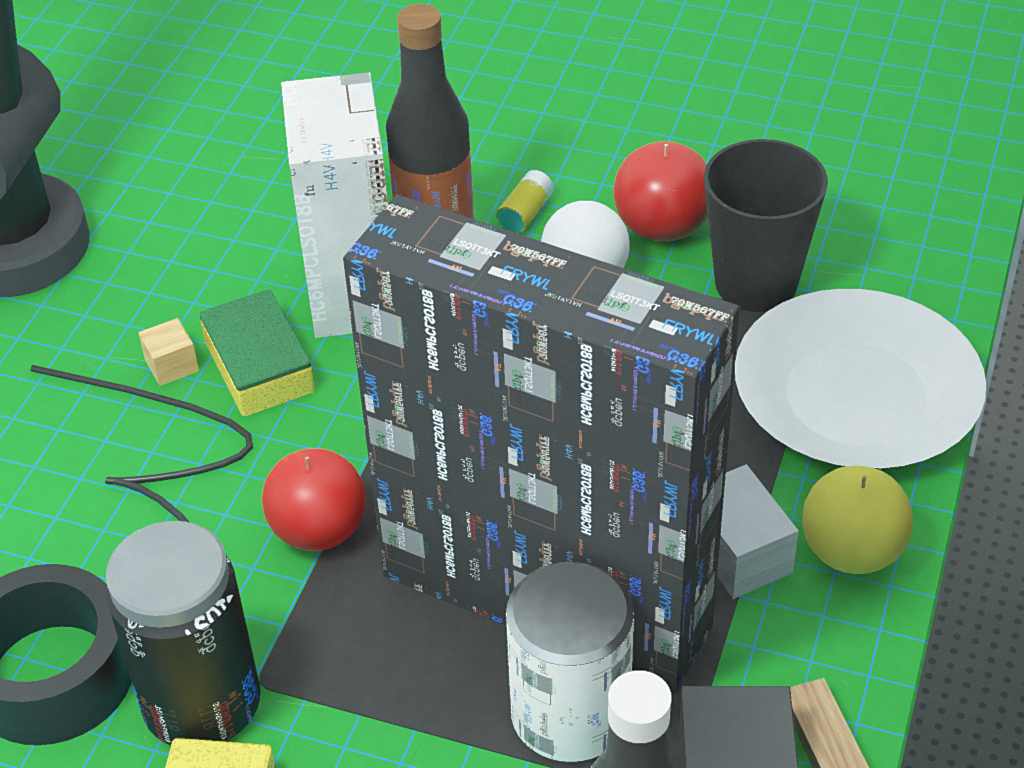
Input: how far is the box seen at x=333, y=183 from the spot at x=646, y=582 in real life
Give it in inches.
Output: 14.9 inches
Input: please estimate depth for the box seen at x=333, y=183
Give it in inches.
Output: 50.7 inches
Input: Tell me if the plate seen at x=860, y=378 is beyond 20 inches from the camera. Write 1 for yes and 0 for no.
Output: 1
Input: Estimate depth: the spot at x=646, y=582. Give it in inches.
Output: 43.2 inches
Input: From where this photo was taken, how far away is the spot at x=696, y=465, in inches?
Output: 40.1 inches
